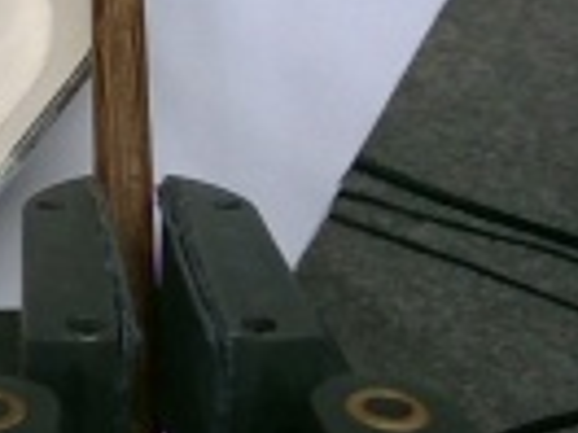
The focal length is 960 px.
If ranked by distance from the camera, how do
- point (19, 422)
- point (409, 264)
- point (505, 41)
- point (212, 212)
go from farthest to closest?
point (505, 41)
point (409, 264)
point (212, 212)
point (19, 422)

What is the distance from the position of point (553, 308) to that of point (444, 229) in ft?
0.38

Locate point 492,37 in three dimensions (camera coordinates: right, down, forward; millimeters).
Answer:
(186, -172, 979)

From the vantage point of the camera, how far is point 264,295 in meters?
0.08

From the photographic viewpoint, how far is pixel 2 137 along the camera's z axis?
13.9 centimetres

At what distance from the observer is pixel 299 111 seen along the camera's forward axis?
6.57 inches

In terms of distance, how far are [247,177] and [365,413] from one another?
9.0 cm

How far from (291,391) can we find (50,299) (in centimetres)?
2.1

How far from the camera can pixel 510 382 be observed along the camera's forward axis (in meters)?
0.87

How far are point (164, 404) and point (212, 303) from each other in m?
0.01

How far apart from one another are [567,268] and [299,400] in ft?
2.89

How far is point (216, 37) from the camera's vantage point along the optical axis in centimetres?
16.6

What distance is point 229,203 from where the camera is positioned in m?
0.10

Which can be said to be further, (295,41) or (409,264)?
(409,264)

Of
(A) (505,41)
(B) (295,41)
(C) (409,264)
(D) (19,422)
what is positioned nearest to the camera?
(D) (19,422)

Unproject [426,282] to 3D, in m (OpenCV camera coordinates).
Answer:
(0.112, 0.056, 0.874)

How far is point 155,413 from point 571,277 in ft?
2.86

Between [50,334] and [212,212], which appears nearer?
[50,334]

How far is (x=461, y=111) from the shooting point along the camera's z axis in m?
0.94

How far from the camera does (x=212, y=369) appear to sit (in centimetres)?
7.9

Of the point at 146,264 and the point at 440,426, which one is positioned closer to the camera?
the point at 440,426

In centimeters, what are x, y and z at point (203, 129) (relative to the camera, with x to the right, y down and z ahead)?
(-1.4, -1.5, 15.9)

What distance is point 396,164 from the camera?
898 millimetres
